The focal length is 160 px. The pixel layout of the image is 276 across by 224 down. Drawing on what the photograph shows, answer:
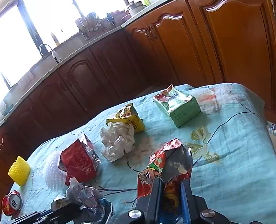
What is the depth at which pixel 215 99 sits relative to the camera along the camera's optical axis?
25.3 centimetres

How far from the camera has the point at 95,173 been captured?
9.80 inches

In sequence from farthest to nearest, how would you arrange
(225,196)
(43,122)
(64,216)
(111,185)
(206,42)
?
(43,122) → (206,42) → (111,185) → (64,216) → (225,196)

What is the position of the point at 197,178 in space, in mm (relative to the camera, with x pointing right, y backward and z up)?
(65, -156, -73)

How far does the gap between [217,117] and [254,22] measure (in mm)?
516

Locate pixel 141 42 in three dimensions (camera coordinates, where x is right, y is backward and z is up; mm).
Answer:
(5, -1273, 592)

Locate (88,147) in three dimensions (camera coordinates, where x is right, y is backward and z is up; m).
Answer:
(-0.090, -0.276, -0.061)

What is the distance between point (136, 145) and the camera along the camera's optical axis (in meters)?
0.27

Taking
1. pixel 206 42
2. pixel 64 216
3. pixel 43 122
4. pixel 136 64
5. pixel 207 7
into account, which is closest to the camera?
pixel 64 216

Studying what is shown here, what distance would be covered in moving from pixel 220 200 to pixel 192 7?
81.0 cm

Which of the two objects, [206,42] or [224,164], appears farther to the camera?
[206,42]

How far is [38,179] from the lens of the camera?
0.40 metres

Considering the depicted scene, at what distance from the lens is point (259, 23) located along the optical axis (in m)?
0.40

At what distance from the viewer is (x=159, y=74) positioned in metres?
1.36

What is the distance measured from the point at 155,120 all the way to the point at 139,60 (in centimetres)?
131.8

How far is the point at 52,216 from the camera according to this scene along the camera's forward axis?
0.438 feet

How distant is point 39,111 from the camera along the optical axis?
4.229ft

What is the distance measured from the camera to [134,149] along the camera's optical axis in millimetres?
259

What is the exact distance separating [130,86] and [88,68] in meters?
0.44

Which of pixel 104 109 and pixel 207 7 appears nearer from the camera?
pixel 207 7

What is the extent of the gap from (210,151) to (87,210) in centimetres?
16.7

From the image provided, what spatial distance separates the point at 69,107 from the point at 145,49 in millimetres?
834

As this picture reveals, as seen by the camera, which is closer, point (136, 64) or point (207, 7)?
point (207, 7)
